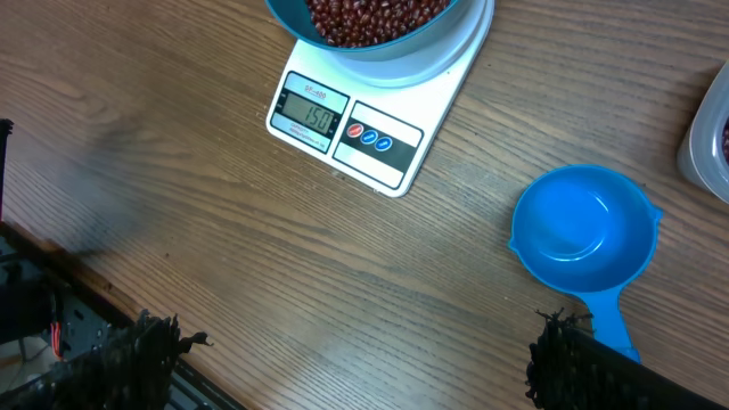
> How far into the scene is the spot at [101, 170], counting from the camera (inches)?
17.3 inches
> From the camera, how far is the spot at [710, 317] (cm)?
26.6 centimetres
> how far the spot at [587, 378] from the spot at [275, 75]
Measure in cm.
36.5 centimetres
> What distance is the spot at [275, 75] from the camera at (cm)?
37.3 centimetres
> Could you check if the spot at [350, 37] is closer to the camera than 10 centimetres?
no
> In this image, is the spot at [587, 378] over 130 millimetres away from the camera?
no
